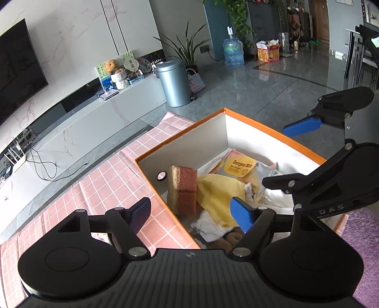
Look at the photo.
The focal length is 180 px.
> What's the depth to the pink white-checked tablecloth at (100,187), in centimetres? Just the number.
41.5
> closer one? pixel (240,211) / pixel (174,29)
pixel (240,211)
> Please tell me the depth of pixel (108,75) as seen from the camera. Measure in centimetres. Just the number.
137.7
